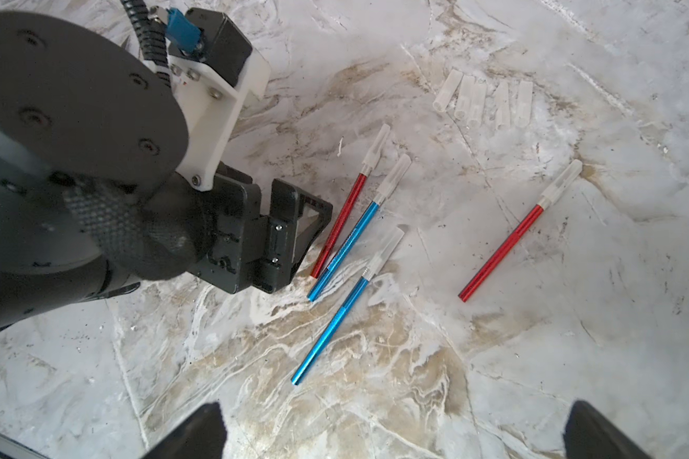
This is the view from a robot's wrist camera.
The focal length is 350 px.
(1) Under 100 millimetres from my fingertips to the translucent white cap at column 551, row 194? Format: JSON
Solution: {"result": false}
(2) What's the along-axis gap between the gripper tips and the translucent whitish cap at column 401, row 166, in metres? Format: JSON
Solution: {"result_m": 0.237}
